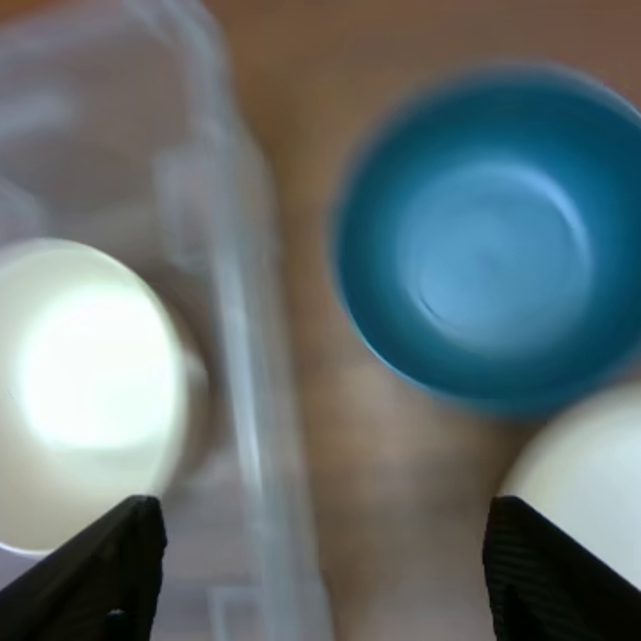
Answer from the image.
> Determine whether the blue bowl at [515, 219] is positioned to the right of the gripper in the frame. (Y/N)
Y.
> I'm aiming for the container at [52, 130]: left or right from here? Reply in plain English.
My answer: left.
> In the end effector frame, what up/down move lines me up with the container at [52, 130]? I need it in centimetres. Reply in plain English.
Estimate: 3.2 cm up.
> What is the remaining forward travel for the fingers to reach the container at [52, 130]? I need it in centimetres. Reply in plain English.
Roughly 27.3 cm.
